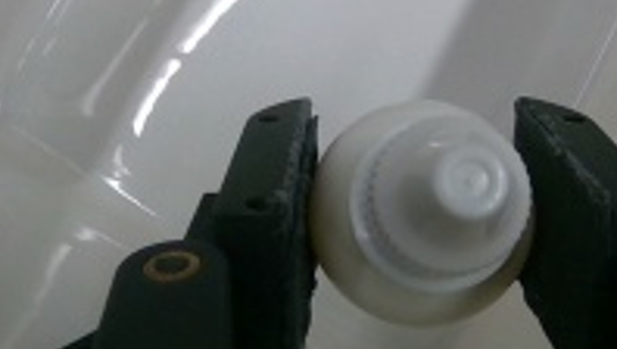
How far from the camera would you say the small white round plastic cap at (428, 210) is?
The camera is 8.1 cm from the small white round plastic cap at (428, 210).
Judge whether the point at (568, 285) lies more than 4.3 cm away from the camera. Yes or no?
yes
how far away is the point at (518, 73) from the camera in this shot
19.5 cm from the camera.
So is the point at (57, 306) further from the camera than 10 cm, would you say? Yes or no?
yes
